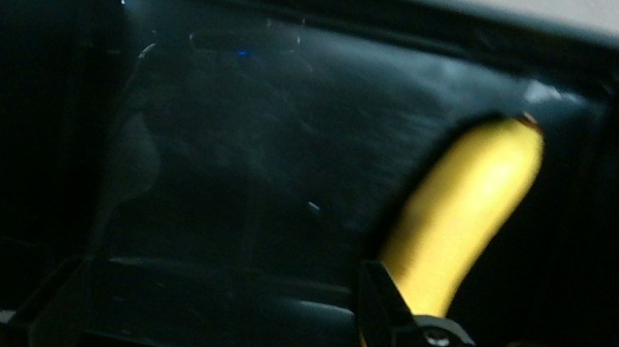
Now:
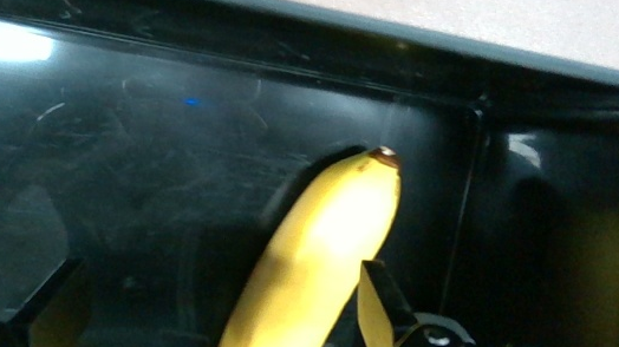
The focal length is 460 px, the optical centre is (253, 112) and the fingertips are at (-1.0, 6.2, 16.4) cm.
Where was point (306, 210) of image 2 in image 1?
[461, 159]
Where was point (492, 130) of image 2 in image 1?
out of view
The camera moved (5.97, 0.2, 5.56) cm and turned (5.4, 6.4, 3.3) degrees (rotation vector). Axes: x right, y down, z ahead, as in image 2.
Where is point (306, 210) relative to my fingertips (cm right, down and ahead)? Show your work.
Same point in image 1: (461, 159)
Lens distortion: small
With the camera's turn undone = (461, 159) rotated by (-5.4, -6.4, -3.3) degrees = (407, 190)
Shift in x = 407 - 306 = 101 px
Pixels from centre = 407 - 253 = 154 px
Depth = (focal length * move right - pixels from centre * move ahead) / shift = (460 * 5.97 - 154 * 5.56) / 101 = (2746.2 - 856.24) / 101 = 1889.96 / 101 = 18.7 cm
Right of the camera = (x - centre x) * depth / focal length = (306 - 253) * 18.7 / 460 = 2.2 cm
Down from the camera = (y - centre y) * depth / focal length = (210 - 112) * 18.7 / 460 = 4.0 cm
Offset = (right, down, depth) - fingertips = (2.2, 4.0, 18.7) - (-1.0, 6.2, 16.4) = (3.2, -2.2, 2.3) cm
Between the fingers? no
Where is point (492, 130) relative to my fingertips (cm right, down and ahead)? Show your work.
Same point in image 1: out of view, so can't triangulate
Depth by eye ~ 20.8 cm
Right of the camera = (x - centre x) * depth / focal length = (492 - 253) * 20.8 / 460 = 10.8 cm
Down from the camera = (y - centre y) * depth / focal length = (130 - 112) * 20.8 / 460 = 0.8 cm
Offset = (right, down, depth) - fingertips = (10.8, 0.8, 20.8) - (-1.0, 6.2, 16.4) = (11.8, -5.4, 4.4) cm
Between the fingers? no
